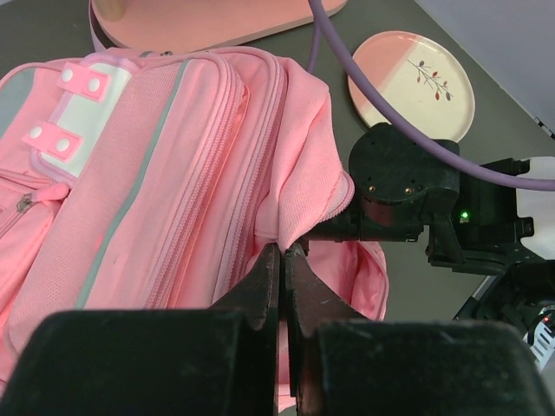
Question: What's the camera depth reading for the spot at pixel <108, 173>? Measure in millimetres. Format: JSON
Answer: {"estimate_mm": 186}

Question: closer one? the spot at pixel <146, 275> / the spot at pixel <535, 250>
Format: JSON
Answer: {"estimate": "spot at pixel <146, 275>"}

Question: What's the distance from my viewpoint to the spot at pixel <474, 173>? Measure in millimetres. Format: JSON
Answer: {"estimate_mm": 208}

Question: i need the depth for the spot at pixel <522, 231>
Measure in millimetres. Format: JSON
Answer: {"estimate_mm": 222}

